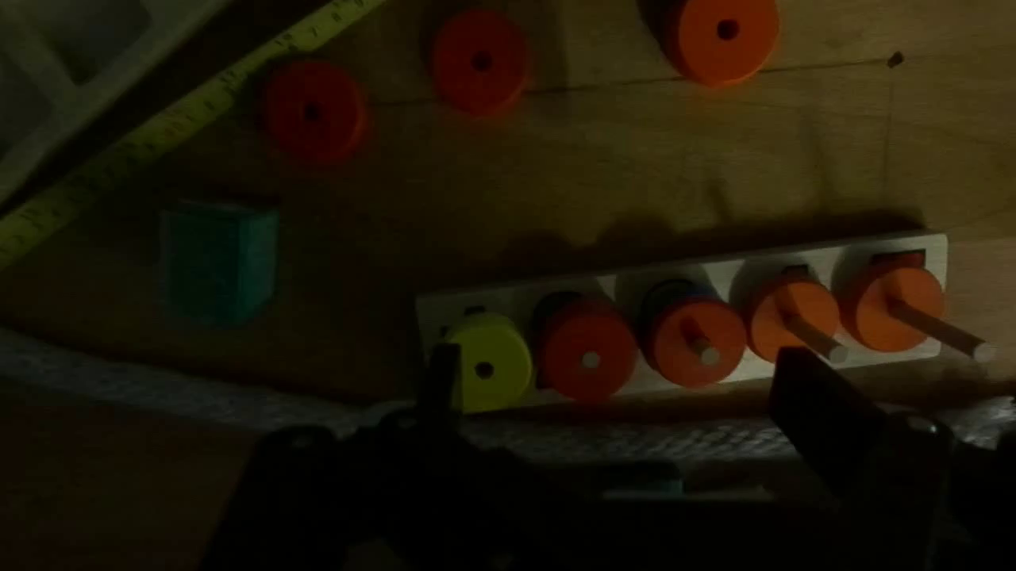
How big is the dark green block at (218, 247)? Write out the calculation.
True span ~ 4.3 cm
Endpoints: (215, 325), (220, 204)
Span in pixels = sqrt((220 - 215)**2 + (325 - 204)**2) = 121 px
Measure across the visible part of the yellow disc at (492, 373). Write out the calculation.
True span ~ 3.8 cm
Endpoints: (482, 313), (498, 408)
Span in pixels = sqrt((498 - 482)**2 + (408 - 313)**2) = 96 px
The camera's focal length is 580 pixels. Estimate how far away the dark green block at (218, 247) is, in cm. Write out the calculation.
Depth = focal length * true span / span in pixels = 580 * 4.3 / 121 = 20.6 cm
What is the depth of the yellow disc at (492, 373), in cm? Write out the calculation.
Depth = focal length * true span / span in pixels = 580 * 3.8 / 96 = 23.0 cm
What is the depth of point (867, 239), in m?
0.233
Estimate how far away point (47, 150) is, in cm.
22.0
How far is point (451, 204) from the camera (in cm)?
23.9
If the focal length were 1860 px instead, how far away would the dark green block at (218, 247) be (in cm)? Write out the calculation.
Depth = focal length * true span / span in pixels = 1860 * 4.3 / 121 = 66.1 cm
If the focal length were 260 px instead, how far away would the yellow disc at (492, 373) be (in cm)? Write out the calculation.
Depth = focal length * true span / span in pixels = 260 * 3.8 / 96 = 10.3 cm
